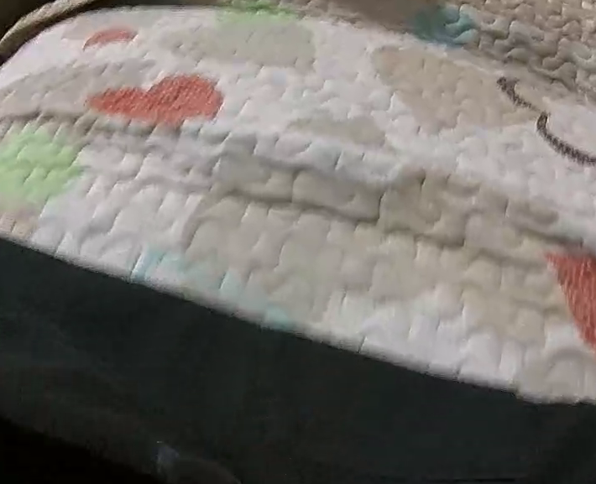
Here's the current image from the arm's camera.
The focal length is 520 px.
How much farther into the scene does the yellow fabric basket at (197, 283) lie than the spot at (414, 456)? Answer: This photo doesn't show any yellow fabric basket.
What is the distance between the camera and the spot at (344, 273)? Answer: Around 26.2 centimeters.
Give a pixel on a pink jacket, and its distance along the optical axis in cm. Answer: I don't see the pink jacket anywhere in the frame.
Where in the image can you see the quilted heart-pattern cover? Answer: (344, 156)
